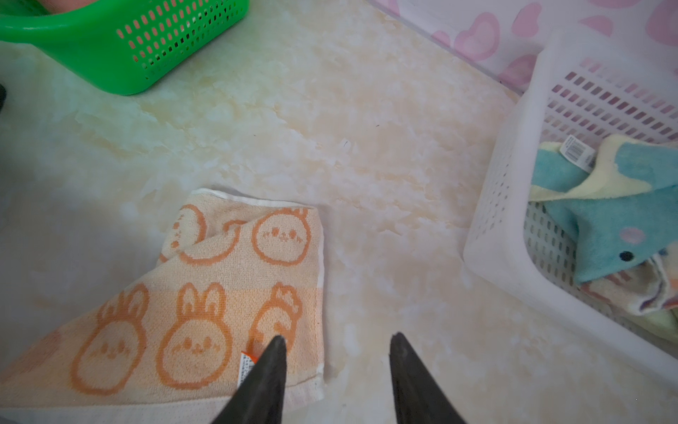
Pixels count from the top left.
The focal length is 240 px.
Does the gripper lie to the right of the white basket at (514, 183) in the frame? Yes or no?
No.
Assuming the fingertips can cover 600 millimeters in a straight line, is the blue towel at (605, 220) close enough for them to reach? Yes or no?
Yes.
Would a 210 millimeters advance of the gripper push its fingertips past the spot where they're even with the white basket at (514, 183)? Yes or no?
Yes.
